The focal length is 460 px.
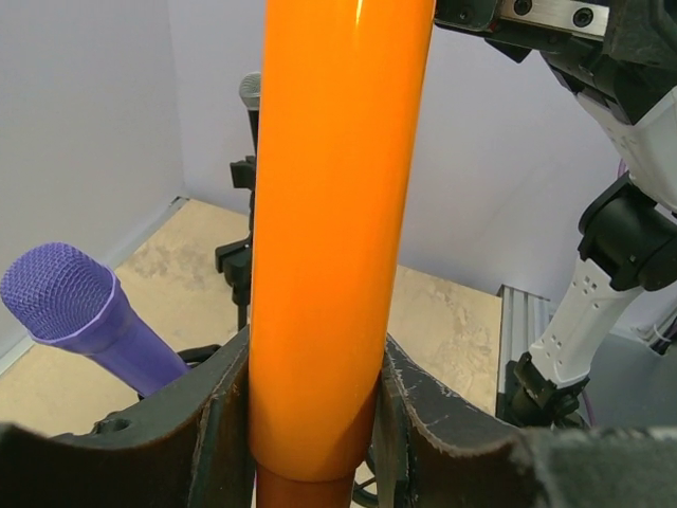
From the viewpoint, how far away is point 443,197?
0.857m

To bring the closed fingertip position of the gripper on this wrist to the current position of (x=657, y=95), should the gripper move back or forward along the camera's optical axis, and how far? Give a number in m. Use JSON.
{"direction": "forward", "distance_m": 0.140}

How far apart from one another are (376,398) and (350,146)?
4.7 centimetres

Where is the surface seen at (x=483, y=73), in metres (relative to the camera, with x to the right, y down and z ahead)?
(0.226, -0.280, 0.705)

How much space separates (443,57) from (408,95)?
2.292 feet

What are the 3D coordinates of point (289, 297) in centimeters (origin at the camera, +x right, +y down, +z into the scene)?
(-1.0, 0.9, 9.2)

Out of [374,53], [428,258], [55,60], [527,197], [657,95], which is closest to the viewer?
[374,53]

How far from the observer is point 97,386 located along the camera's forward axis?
0.654m

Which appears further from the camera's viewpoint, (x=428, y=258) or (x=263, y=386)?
(x=428, y=258)

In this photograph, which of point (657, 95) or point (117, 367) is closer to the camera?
point (117, 367)

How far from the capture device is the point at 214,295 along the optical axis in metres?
0.815

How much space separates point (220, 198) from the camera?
1039 mm

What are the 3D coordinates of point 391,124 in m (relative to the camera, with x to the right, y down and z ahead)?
(0.010, -0.024, 0.085)

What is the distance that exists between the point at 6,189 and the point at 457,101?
67.8cm

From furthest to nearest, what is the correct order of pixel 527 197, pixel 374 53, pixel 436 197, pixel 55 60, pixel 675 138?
pixel 436 197, pixel 527 197, pixel 55 60, pixel 675 138, pixel 374 53

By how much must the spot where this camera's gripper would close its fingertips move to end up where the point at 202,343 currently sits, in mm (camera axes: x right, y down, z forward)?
(-213, 120, 589)

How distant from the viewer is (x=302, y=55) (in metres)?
0.082

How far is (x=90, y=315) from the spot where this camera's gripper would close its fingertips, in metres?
0.141

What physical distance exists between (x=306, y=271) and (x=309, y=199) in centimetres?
1.4

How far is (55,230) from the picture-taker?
0.713 metres

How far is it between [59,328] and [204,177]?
0.840 metres

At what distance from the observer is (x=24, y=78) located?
59.4cm

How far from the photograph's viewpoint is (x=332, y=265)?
0.293ft

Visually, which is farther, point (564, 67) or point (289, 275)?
point (564, 67)

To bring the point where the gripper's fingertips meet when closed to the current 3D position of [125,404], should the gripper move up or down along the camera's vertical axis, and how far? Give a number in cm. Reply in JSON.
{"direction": "down", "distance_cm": 18.9}

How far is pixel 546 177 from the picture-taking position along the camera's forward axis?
76.8 cm

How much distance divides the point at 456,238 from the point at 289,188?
33.47 inches
